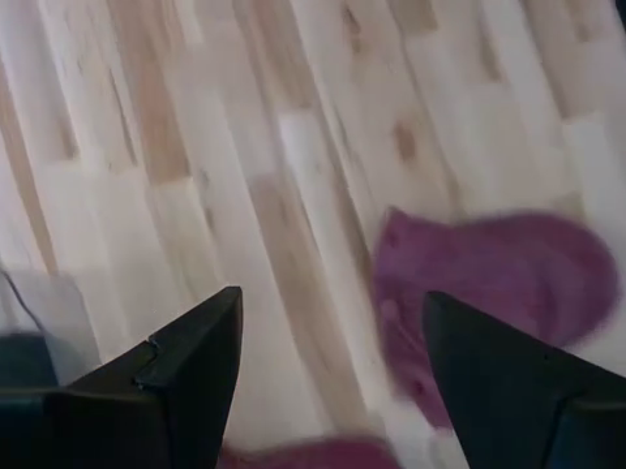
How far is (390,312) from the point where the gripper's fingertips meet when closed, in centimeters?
27.9

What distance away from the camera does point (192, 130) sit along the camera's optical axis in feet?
1.27

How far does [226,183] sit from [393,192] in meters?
0.16

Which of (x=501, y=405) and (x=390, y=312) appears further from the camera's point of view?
(x=390, y=312)

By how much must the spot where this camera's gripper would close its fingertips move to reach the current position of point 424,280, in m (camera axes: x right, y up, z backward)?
(0.084, -0.018, -0.242)

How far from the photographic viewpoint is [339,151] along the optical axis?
0.40 m

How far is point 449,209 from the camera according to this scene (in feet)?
1.32

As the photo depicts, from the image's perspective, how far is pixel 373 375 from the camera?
1.256 feet

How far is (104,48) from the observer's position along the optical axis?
389mm

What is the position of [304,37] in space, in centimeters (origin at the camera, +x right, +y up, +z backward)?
(-0.8, 19.0, -40.6)

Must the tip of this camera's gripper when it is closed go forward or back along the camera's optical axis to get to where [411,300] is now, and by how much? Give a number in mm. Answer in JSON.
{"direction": "forward", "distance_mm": 266}

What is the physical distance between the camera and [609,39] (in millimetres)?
432

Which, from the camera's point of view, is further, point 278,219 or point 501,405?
point 278,219

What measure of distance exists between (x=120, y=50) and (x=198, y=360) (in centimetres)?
40.6

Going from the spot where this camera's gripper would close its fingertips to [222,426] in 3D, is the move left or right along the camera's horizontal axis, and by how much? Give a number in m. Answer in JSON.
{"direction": "left", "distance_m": 0.027}

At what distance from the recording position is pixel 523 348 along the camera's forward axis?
0.07 metres

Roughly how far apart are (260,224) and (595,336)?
33.6cm

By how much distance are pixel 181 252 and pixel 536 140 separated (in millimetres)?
356

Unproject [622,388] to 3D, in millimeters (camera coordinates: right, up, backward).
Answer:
(45, -22, -61)

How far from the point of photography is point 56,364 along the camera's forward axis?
0.36 m

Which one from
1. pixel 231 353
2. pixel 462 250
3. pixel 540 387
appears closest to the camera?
pixel 540 387

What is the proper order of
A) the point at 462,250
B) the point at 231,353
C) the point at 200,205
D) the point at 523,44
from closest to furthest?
the point at 231,353
the point at 462,250
the point at 200,205
the point at 523,44

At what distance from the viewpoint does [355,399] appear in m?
0.38

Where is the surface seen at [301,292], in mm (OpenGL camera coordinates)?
(-10, -53, -384)

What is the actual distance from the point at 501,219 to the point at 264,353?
0.25 metres

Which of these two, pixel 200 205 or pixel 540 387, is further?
pixel 200 205

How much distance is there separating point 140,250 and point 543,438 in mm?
365
